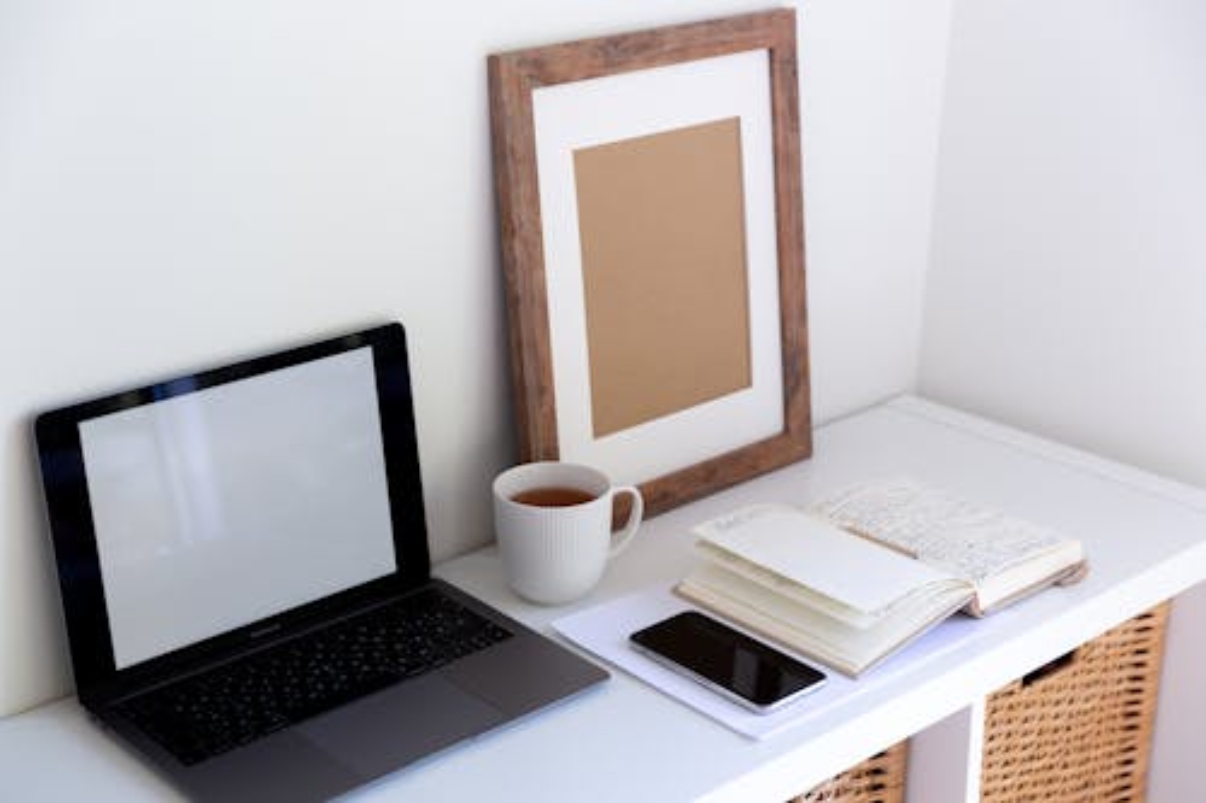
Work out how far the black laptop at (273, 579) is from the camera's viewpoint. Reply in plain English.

Measured from the camera, the black laptop at (273, 579) is 72in away.

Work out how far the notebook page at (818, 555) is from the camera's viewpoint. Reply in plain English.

Measured from the camera, the notebook page at (818, 555) is 74in away.

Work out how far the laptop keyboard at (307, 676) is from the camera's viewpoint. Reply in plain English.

Measured from the camera, the laptop keyboard at (307, 676) is 71in away.

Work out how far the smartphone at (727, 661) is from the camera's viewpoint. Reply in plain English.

Measured from the camera, the smartphone at (727, 661) is 71in away.

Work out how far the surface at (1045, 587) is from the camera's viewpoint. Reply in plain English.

Measured from the camera, the surface at (1045, 587) is 76in away.

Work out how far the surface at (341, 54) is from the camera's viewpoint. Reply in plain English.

Measured from the camera, the surface at (341, 54) is 71in away.

